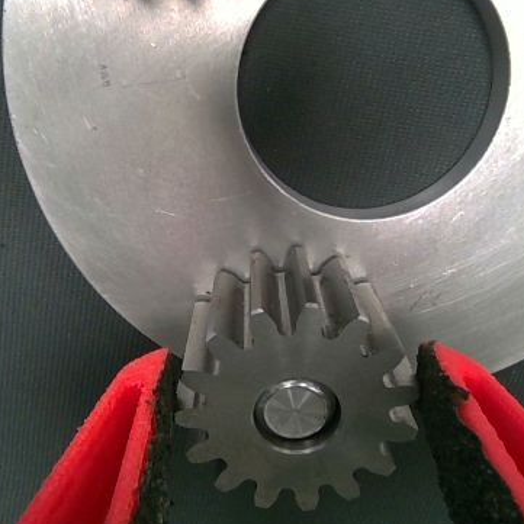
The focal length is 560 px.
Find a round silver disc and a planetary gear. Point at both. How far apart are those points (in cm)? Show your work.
Round silver disc: pixel (154, 190), depth ≈ 11.0 cm
Planetary gear: pixel (296, 389), depth ≈ 9.2 cm
Gap in the image plane ≈ 4.3 cm
Depth gap = 11.0 − 9.2 = 1.8 cm
Distance = √(gap in the image plane² + depth gap²) = √(4.3² + 1.8²) = 4.7 cm
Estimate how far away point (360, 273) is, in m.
0.117
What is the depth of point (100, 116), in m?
0.106
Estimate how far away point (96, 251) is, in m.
0.115
